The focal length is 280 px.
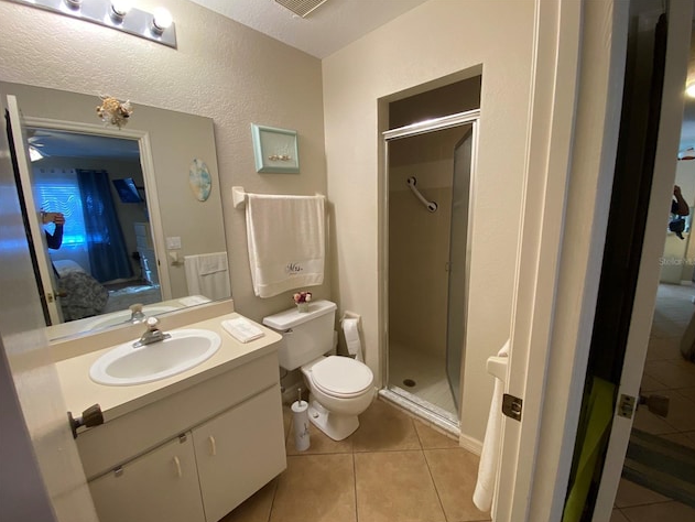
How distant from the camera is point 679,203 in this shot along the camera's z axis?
94cm

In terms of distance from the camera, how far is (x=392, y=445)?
1641mm

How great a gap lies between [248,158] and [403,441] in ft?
6.33

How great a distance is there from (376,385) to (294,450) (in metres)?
0.71

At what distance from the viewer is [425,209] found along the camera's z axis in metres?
2.39

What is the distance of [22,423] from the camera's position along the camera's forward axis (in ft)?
1.06

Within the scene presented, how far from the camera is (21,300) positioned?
0.42 metres

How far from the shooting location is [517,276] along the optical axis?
0.56m

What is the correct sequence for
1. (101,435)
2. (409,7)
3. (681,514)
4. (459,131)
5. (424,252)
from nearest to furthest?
(101,435), (681,514), (409,7), (459,131), (424,252)

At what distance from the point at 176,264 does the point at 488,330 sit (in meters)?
1.64

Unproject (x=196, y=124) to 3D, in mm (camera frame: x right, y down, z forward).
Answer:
(-769, -695, 1412)

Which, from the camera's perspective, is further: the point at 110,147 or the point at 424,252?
the point at 424,252

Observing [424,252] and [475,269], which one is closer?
[475,269]

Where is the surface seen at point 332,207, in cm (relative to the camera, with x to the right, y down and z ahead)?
(-11, -39, 203)

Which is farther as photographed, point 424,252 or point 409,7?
point 424,252

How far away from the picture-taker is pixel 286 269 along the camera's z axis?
1.80 meters

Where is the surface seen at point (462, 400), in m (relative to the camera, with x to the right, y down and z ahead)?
(0.67, 0.81, 1.61)

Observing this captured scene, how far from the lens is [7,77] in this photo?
972mm

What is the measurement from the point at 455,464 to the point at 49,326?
6.61ft

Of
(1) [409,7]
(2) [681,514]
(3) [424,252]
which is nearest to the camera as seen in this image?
(2) [681,514]

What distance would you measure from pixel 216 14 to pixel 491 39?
4.43 ft

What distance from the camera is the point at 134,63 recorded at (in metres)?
1.22

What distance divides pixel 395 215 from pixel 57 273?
223 centimetres
